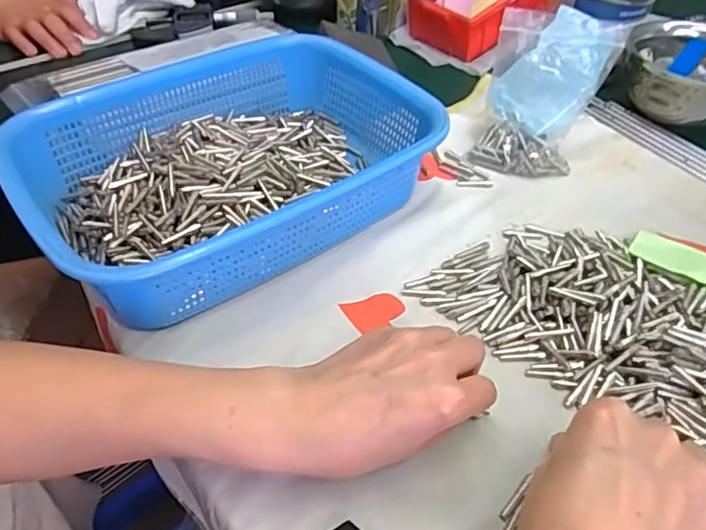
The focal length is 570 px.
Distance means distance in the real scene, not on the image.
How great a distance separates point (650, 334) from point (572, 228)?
11.9cm

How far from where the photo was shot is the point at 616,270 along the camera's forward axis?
381 mm

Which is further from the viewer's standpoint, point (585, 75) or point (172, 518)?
point (172, 518)

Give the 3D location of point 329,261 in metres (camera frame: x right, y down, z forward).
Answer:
(-0.017, -0.003, 0.408)

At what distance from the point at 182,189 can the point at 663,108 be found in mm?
426

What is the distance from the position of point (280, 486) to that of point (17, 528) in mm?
454

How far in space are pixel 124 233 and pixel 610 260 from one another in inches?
13.29

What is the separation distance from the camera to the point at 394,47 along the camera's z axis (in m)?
0.649

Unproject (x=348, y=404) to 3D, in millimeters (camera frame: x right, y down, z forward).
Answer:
(-2, 64, 259)

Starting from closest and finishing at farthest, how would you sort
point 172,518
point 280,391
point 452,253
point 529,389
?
point 280,391 → point 529,389 → point 452,253 → point 172,518

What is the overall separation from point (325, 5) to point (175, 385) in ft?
1.829

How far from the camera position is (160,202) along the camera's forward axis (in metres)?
0.418

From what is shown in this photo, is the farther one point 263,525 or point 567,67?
point 567,67

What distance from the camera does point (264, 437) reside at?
254 millimetres

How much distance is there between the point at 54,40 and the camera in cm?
62.5

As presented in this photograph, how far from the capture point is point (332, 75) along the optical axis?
1.651 feet

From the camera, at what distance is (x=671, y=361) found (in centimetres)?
33.7

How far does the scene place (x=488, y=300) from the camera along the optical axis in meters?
0.378

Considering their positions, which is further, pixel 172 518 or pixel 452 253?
pixel 172 518

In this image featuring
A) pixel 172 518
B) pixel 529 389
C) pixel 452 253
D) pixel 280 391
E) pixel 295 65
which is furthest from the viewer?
pixel 172 518

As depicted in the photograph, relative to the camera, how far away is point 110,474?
0.923m

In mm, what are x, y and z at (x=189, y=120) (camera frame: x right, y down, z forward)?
(-136, -120, 476)

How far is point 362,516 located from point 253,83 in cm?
37.7
